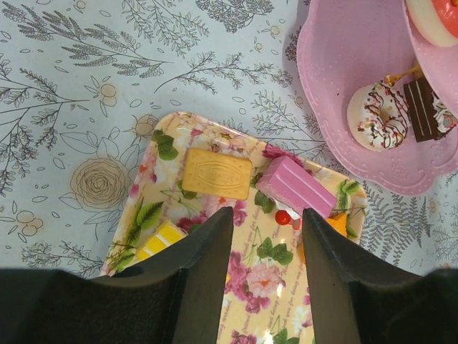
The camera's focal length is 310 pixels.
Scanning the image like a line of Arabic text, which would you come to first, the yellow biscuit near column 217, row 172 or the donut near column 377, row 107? the donut
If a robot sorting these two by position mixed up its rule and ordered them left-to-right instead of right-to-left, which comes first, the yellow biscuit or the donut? the yellow biscuit
